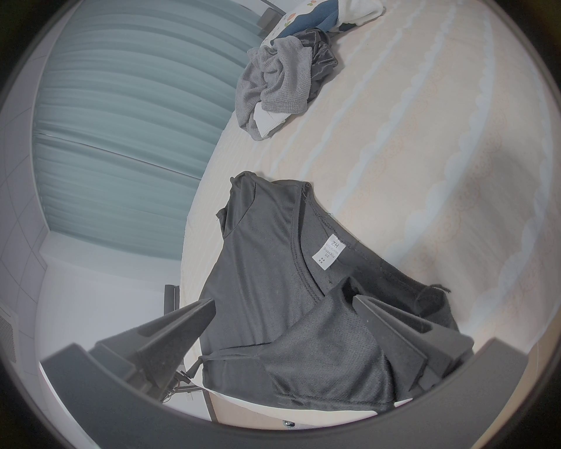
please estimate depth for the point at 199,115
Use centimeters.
108.5 cm
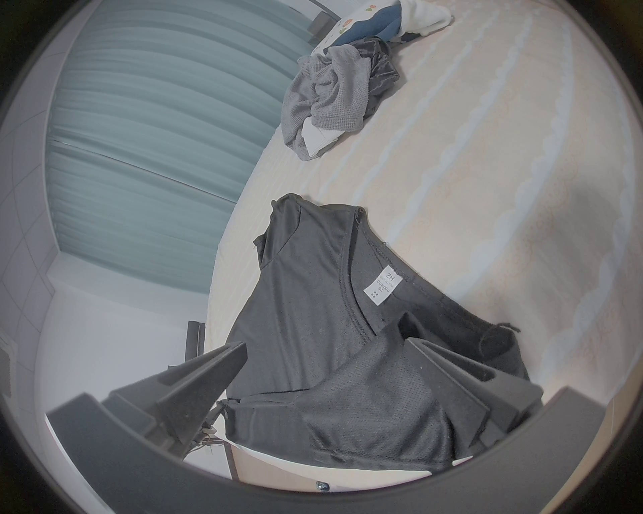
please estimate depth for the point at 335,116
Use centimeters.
21.8 cm
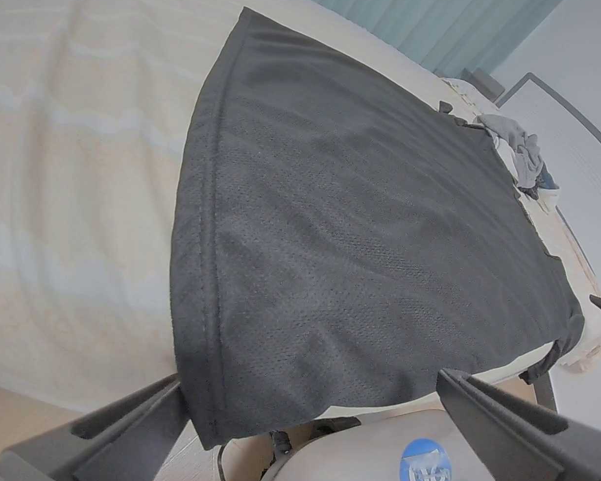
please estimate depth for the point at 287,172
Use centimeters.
13.2 cm
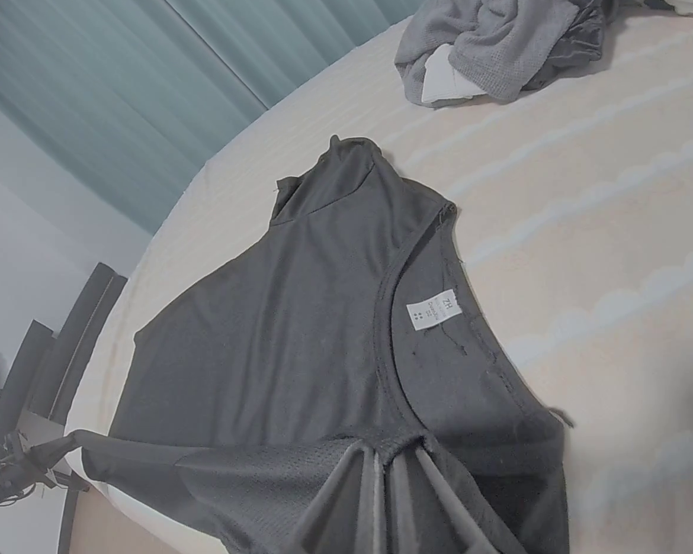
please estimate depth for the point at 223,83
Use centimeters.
145.3 cm
